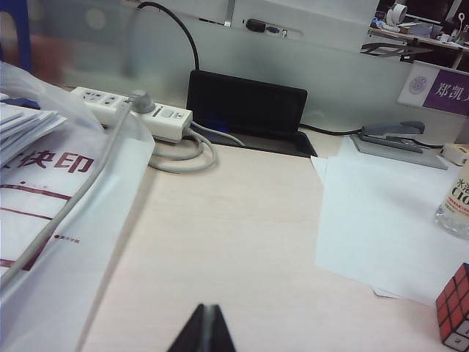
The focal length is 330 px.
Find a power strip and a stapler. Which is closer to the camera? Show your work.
Power strip: at (166, 121), depth ≈ 50.7 cm
Stapler: at (396, 135), depth ≈ 70.0 cm
Comparison: 50.7 < 70.0
Closer: power strip
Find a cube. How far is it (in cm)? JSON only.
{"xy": [453, 300], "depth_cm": 31.8}
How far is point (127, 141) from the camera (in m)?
0.444
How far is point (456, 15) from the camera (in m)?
4.359
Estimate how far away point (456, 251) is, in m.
0.438
